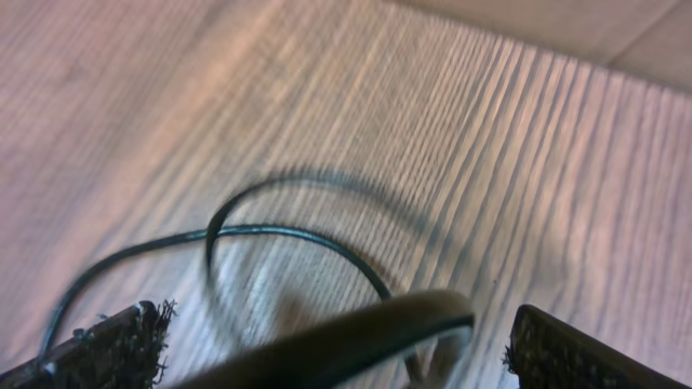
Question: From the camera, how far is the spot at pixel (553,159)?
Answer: 17.5 cm

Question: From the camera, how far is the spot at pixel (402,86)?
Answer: 19.0 cm

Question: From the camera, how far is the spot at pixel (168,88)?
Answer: 19.9 cm

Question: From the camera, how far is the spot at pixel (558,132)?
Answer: 17.9 cm

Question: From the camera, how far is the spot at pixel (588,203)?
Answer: 16.9 cm

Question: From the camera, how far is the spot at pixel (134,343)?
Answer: 7.9 cm

